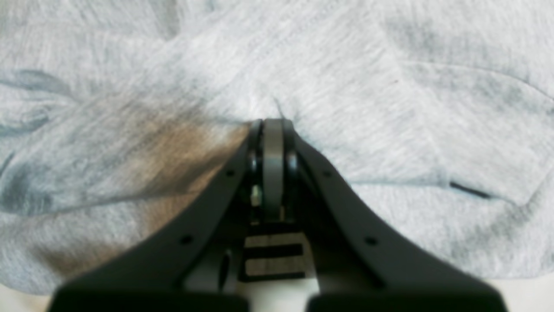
camera to the surface at [106, 217] distance pls
Reply in plain English.
Answer:
The camera sees the surface at [106, 217] at a depth of 4.6 inches.
camera to the surface at [525, 237] distance pls
Reply in plain English.
Answer:
The camera sees the surface at [525, 237] at a depth of 4.9 inches.
camera to the surface at [465, 191] distance pls
Reply in plain English.
Answer:
The camera sees the surface at [465, 191] at a depth of 4.8 inches.
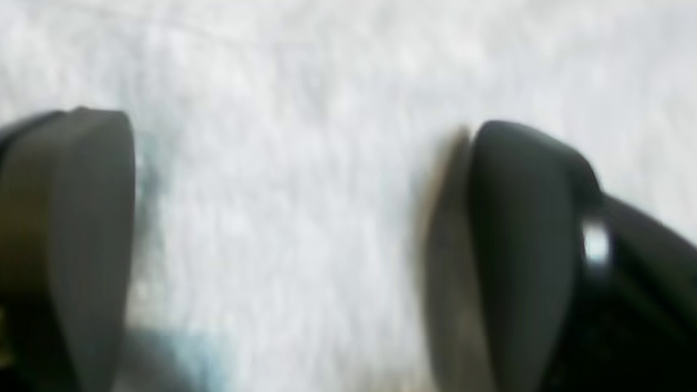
camera to the surface at [219, 226] distance pls
Reply in plain English.
Answer:
The camera sees the surface at [219, 226] at a depth of 4.9 inches.
camera to the surface at [382, 384] distance pls
Reply in plain English.
Answer:
The camera sees the surface at [382, 384] at a depth of 5.0 inches.
camera to the surface at [326, 48] distance pls
Reply in plain English.
Answer:
The camera sees the surface at [326, 48] at a depth of 5.2 inches.
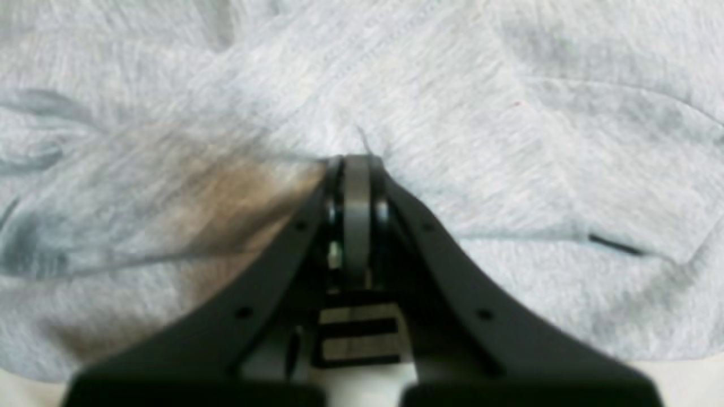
camera to the surface at [719, 207] distance pls
Reply in plain English.
Answer:
The camera sees the surface at [719, 207] at a depth of 4.7 inches.
camera to the surface at [31, 152] distance pls
Reply in plain English.
Answer:
The camera sees the surface at [31, 152] at a depth of 4.5 inches.
camera to the surface at [580, 153] distance pls
Reply in plain English.
Answer:
The camera sees the surface at [580, 153] at a depth of 4.7 inches.
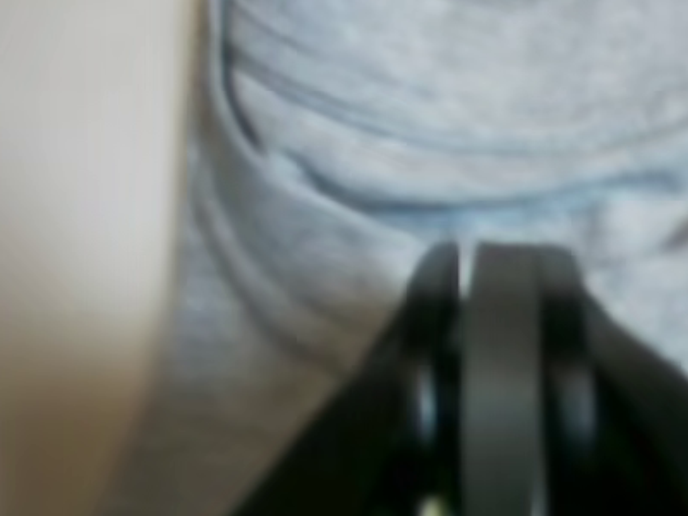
camera to the surface at [83, 64] distance pls
Reply in plain English.
Answer:
The camera sees the surface at [83, 64] at a depth of 9.4 inches.
camera to the surface at [230, 210] distance pls
Reply in plain English.
Answer:
The camera sees the surface at [230, 210] at a depth of 8.4 inches.
camera to the surface at [100, 336] distance pls
Reply in plain English.
Answer:
The camera sees the surface at [100, 336] at a depth of 8.7 inches.
